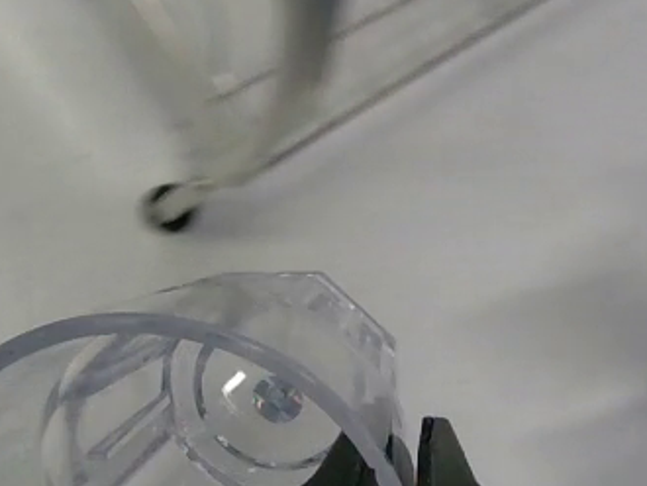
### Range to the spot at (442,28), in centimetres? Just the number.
50.8

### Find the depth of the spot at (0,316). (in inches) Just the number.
13.8

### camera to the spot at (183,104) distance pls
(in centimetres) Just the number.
41.1

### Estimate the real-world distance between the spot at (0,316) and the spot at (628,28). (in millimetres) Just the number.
503

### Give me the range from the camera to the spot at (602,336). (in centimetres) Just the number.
52.8

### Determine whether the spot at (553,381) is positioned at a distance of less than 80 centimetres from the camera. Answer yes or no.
Yes

